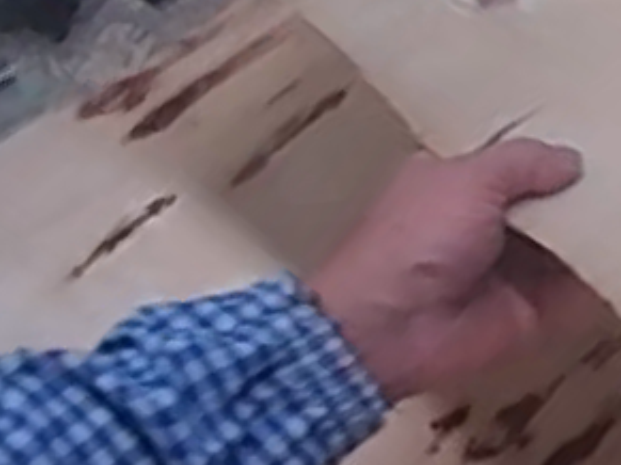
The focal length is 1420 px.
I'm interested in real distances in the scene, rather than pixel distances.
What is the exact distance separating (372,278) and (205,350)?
0.235ft

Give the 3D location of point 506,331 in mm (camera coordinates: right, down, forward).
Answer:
(74, 37, 546)

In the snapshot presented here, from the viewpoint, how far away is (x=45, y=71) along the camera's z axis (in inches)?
36.53

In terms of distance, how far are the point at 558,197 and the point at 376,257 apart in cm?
7.7

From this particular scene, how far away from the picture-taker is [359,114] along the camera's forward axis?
79.7 cm

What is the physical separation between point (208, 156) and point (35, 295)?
0.125 meters

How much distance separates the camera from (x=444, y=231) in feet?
1.717

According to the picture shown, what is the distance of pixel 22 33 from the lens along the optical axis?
946 mm

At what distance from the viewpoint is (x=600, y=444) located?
2.193 ft

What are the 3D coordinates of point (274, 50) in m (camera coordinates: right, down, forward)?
(-0.021, -0.107, 0.823)

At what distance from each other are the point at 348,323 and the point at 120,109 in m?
0.320

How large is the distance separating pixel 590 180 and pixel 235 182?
0.260 m

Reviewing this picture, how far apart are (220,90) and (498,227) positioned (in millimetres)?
315

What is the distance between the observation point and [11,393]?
47.2 cm

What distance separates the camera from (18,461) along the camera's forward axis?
0.458 metres

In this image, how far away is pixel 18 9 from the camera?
94.4 centimetres

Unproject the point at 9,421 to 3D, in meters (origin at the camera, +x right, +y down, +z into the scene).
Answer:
(-0.099, 0.062, 0.465)

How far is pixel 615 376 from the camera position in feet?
2.256
